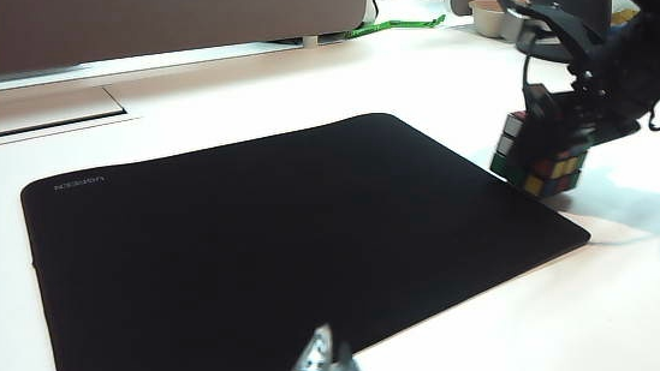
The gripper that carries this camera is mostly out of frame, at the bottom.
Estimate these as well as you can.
[request] How much farther forward along the gripper's axis is the cube located at (x=554, y=171) than the fingertips? Use centimetres. Format: JSON
[reply] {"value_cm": 31.5}
[request] Must the jaws be moved left so they line up with the cube located at (x=554, y=171)? Format: JSON
[reply] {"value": false}
